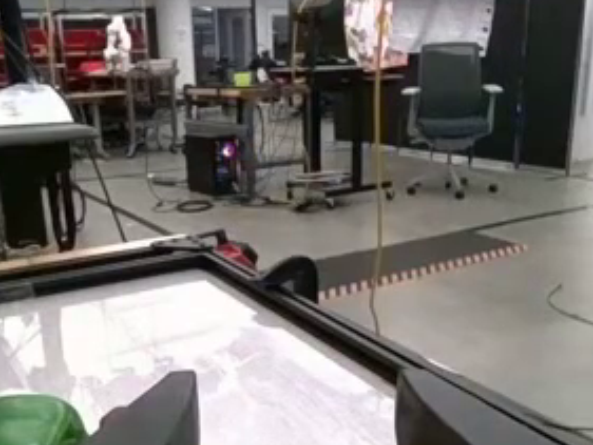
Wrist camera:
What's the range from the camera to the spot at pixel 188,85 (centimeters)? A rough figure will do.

563

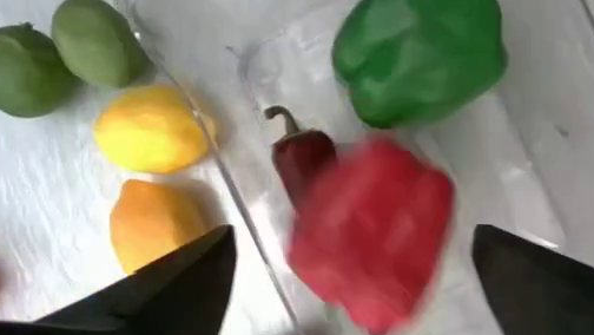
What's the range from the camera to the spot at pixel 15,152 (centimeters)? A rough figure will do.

27

